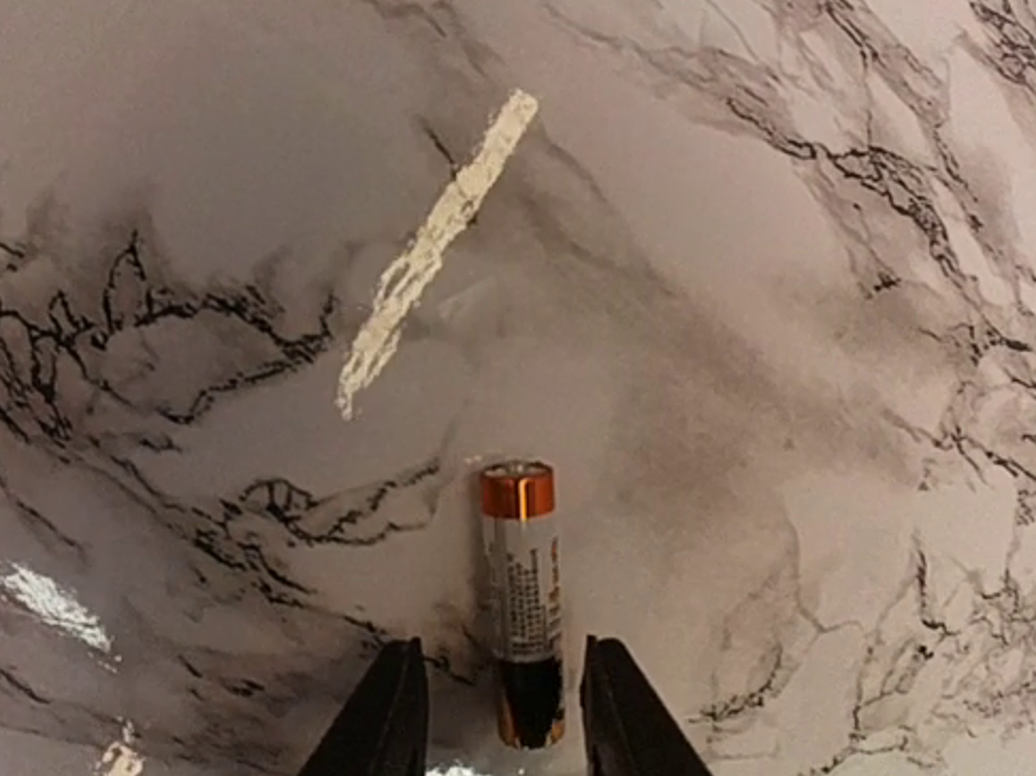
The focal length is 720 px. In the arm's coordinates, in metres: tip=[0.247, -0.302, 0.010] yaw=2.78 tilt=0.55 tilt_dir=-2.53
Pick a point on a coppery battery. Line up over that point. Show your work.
Coppery battery: pixel (514, 487)
Spot straight below the gripper: (497, 662)
Error right in the image ≈ 0.003 m
Error up in the image ≈ 0.027 m
Image right, in the arm's axes = (cos(yaw), sin(yaw)) = (cos(2.78), sin(2.78)) = (-0.935, 0.354)
Image up, in the arm's axes = (-sin(yaw), cos(yaw)) = (-0.354, -0.935)
Move = error right × image right + error up × image up = 0.003 × (-0.935, 0.354) + 0.027 × (-0.354, -0.935) = (-0.012, -0.024) m
New position = tip + move = (0.247, -0.302) + (-0.012, -0.024) = (0.235, -0.326) m
Distance to move = √((-0.012)² + (-0.024)²) = 0.027 m
Lined up already (within 0.02 m)? 0.027 ≥ 0.02, so no
